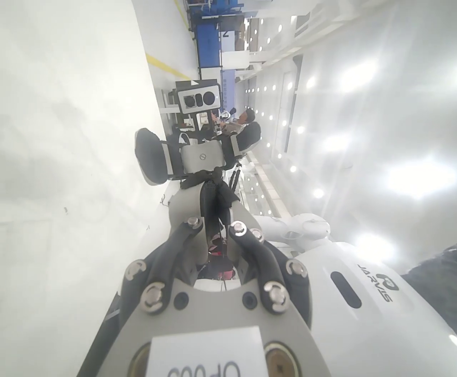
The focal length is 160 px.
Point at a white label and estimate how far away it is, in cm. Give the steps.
Pixel: (232, 352)
Endpoints: (150, 351), (263, 351)
Size in the image = 263 - 150 = 113 px
True size ~ 3.2 cm
Depth = focal length * true size / size in the image = 160 * 3.2 / 113 = 4.5 cm
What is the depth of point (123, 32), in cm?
41.6
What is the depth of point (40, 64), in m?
0.218
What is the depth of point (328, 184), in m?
4.704
